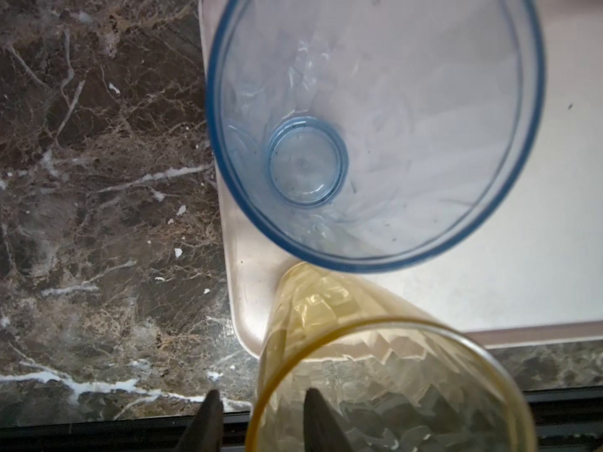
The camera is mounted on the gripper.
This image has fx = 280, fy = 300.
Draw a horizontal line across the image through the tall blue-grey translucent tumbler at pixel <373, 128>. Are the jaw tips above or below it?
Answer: In the image, the jaw tips are below the tall blue-grey translucent tumbler at pixel <373, 128>.
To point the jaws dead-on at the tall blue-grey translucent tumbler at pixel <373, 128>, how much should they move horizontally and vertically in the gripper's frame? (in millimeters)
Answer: It's 84 mm to the right and 65 mm up.
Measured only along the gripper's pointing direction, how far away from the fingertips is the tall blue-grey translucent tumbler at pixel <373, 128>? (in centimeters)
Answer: I'd say 15.4 cm.
